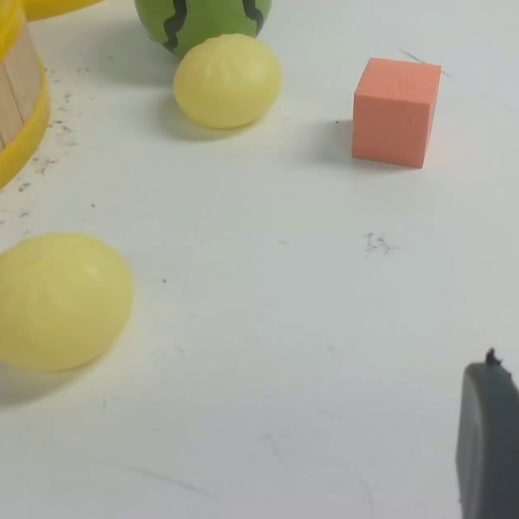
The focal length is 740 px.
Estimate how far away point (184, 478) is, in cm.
23.6
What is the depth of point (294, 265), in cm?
30.1
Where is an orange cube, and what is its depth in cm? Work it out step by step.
Location: (397, 93)
Endpoints: (384, 162), (401, 61)
Size in the image = √((401 - 384)² + (162 - 61)²) = 102 px
Actual size ≈ 4.6 cm
Depth = focal length × actual size / size in the image = 740 × 4.6 / 102 = 33.4 cm
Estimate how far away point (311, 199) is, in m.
0.330
